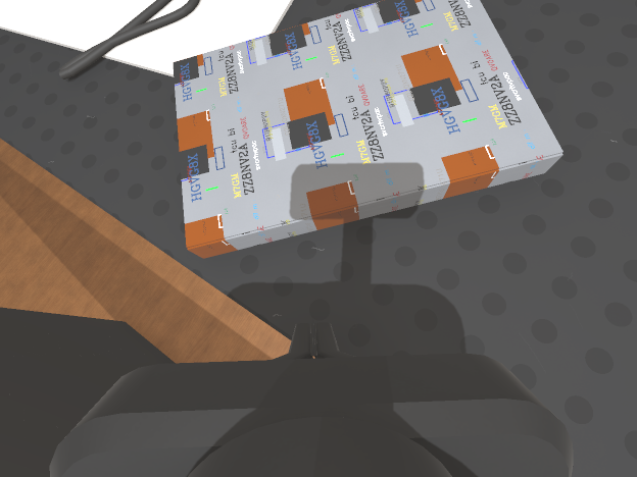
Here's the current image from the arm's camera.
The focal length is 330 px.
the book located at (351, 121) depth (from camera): 17.8 cm
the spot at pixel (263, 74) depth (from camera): 19.7 cm
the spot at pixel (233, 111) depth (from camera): 19.2 cm
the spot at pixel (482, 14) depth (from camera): 18.8 cm
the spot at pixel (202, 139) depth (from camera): 18.9 cm
